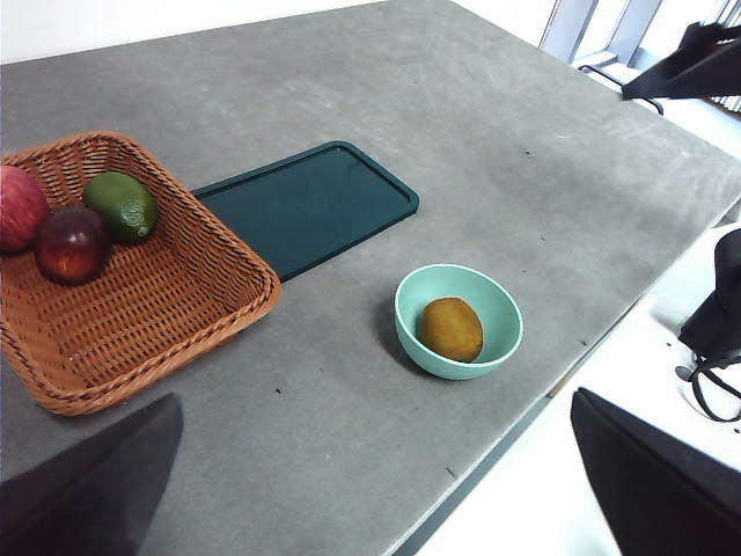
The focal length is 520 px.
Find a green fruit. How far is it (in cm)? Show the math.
Location: (122, 205)
Edge pixels: (98, 175), (148, 234)
Size in pixels = √((148 - 98)² + (234 - 175)²) = 77 px
True size ≈ 7.3 cm
Depth = focal length · true size / size in pixels = 520 · 7.3 / 77 = 49.3 cm
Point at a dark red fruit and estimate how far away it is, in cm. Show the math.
Location: (73, 243)
Edge pixels: (53, 282), (92, 209)
Size in pixels = √((92 - 53)² + (282 - 209)²) = 83 px
True size ≈ 7.1 cm
Depth = focal length · true size / size in pixels = 520 · 7.1 / 83 = 44.5 cm
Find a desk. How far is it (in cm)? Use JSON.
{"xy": [382, 383], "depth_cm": 47.5}
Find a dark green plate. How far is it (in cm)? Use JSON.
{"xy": [303, 205], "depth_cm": 61.8}
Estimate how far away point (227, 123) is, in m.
0.707
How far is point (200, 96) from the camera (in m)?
0.739
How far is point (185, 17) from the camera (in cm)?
84.7
